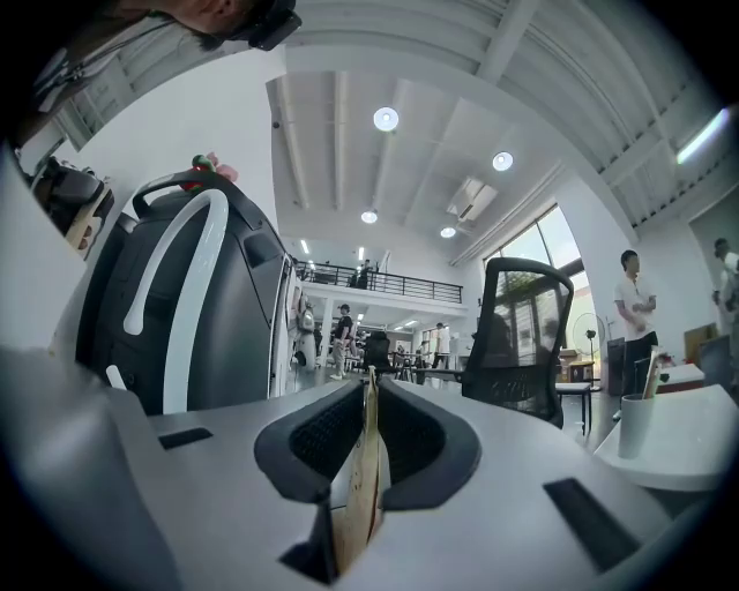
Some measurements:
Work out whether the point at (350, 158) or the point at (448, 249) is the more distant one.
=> the point at (448, 249)
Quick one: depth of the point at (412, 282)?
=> 7.09 metres
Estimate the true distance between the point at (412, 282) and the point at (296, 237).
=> 5.32 metres
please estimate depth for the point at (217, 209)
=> 0.29 metres
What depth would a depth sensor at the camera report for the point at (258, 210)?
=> 0.41 metres
